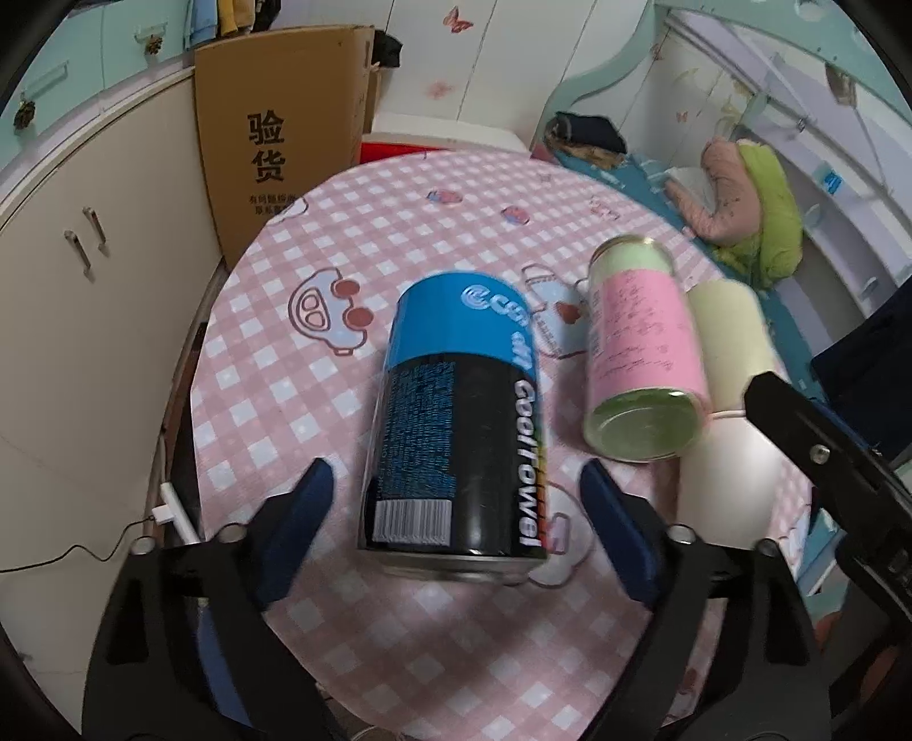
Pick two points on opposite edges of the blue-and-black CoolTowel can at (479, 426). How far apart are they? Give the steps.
Physical size ≈ 5.7 cm
Edges: (374, 420), (542, 430)
Size in pixels = sqrt((542 - 374)^2 + (430 - 420)^2) = 168 px
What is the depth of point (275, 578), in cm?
6.5
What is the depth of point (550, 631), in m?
0.122
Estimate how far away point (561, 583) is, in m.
0.137
